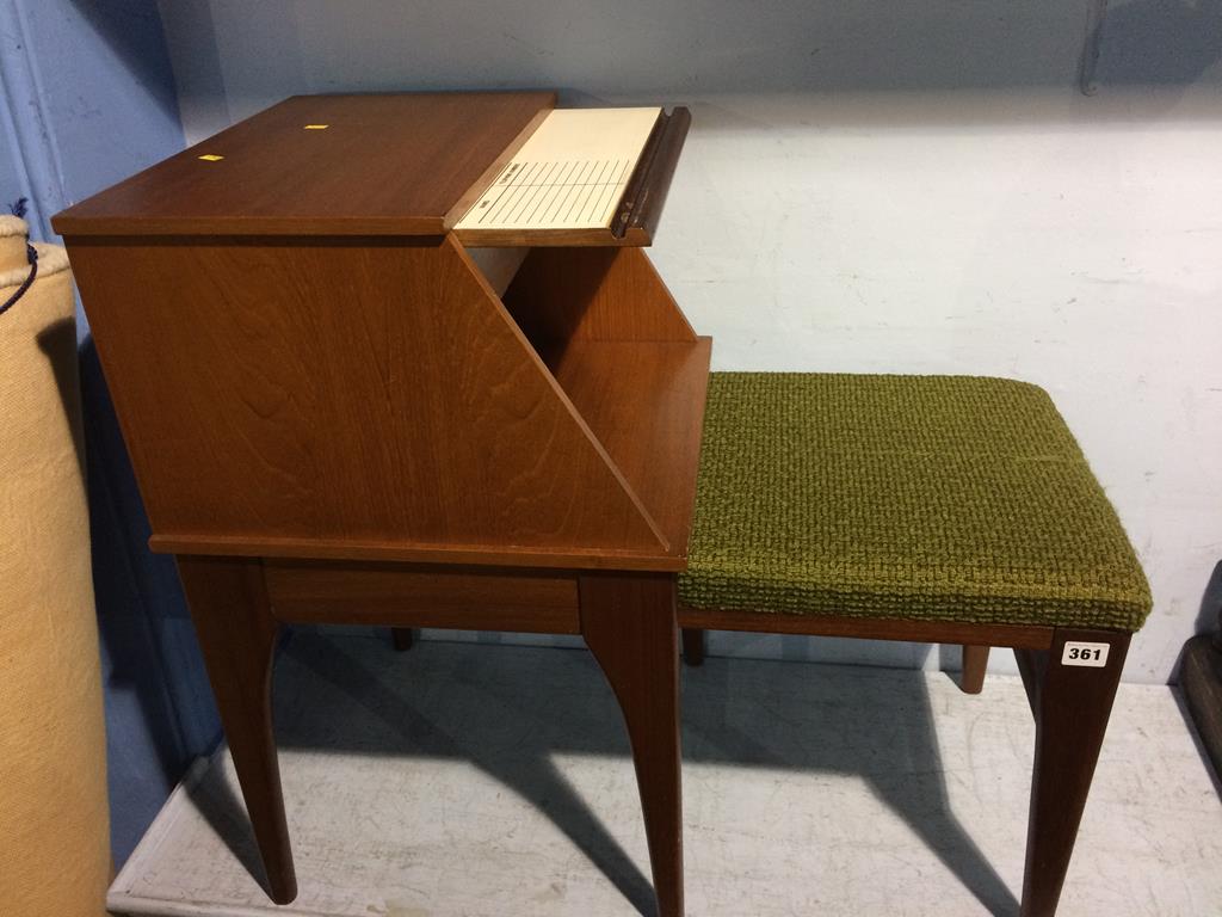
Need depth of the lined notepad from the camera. In this image, the depth of the lined notepad is roughly 4.6 feet.
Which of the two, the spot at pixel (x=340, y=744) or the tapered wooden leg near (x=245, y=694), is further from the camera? Between the spot at pixel (x=340, y=744) and the tapered wooden leg near (x=245, y=694), the object deeper in the scene is the spot at pixel (x=340, y=744).
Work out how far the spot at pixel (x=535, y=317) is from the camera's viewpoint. The spot at pixel (x=535, y=317) lies at roughly 5.6 feet from the camera.
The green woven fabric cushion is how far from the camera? The camera sees the green woven fabric cushion at a depth of 4.8 feet.
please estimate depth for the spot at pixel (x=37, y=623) Seen from the camera, the spot at pixel (x=37, y=623) lies at a depth of 4.8 feet.
